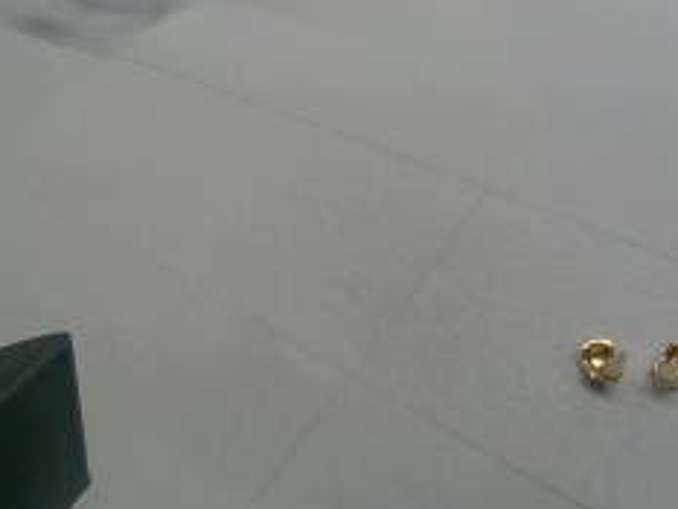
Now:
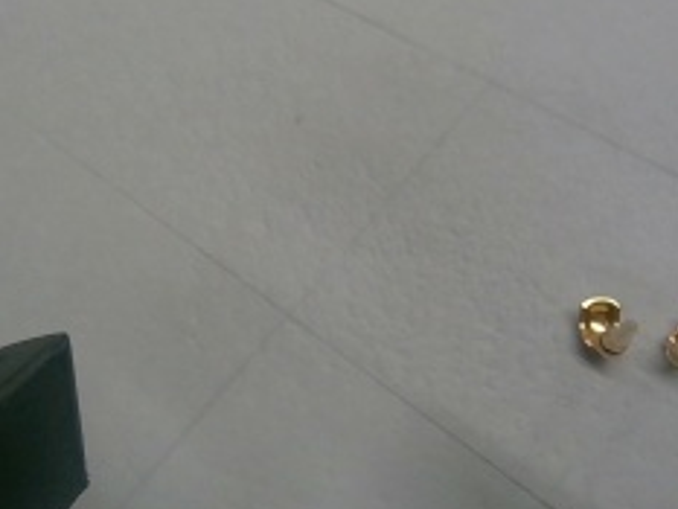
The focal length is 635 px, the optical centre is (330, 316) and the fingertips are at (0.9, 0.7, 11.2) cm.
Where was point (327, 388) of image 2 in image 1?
[388, 429]
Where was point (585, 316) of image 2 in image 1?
[586, 355]
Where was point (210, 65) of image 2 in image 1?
[265, 192]
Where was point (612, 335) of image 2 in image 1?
[609, 365]
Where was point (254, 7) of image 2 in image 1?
[294, 147]
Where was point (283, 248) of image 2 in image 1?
[340, 325]
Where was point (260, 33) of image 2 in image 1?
[301, 165]
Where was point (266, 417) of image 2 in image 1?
[341, 456]
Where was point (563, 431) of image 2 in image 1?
[581, 446]
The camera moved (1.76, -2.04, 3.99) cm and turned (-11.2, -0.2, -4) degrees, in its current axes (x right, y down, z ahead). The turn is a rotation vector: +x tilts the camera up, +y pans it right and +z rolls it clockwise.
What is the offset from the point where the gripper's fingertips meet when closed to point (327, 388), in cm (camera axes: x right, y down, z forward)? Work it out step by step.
In image 1: (388, 429)
Lens distortion: small
Without the rotation = (388, 429) rotated by (11.2, 0.2, 4) degrees = (386, 308)
Disparity in y = 308 - 388 = -80 px
Pixels from centre = 308 - 316 = -8 px
Depth = (focal length · move down - pixels from centre · move ahead) / disparity = (635 · (-2.04) - (-8) · 3.99) / (-80) = (-1295.4 - (-31.92)) / (-80) = -1263.48 / (-80) = 15.8 cm
Right of the camera = (x - centre x) · depth / focal length = (327 - 330) · 15.8 / 635 = -0.1 cm
Down from the camera = (y - centre y) · depth / focal length = (388 - 316) · 15.8 / 635 = 1.8 cm
Offset = (right, down, depth) - fingertips = (-0.1, 1.8, 15.8) - (0.9, 0.7, 11.2) = (-1.0, 1.1, 4.6) cm
Is that point where the fingertips would close? no
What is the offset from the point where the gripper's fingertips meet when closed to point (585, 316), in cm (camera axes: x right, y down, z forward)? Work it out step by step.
In image 1: (586, 355)
Lens distortion: small
Without the rotation = (586, 355) rotated by (11.2, 0.2, 4) degrees = (591, 248)
Disparity in y = 248 - 316 = -68 px
Pixels from centre = 248 - 316 = -68 px
Depth = (focal length · move down - pixels from centre · move ahead) / disparity = (635 · (-2.04) - (-68) · 3.99) / (-68) = (-1295.4 - (-271.32)) / (-68) = -1024.08 / (-68) = 15.1 cm
Right of the camera = (x - centre x) · depth / focal length = (585 - 330) · 15.1 / 635 = 6.1 cm
Down from the camera = (y - centre y) · depth / focal length = (316 - 316) · 15.1 / 635 = 0.0 cm
Offset = (right, down, depth) - fingertips = (6.1, 0.0, 15.1) - (0.9, 0.7, 11.2) = (5.2, -0.7, 3.9) cm
Is that point where the fingertips would close? no
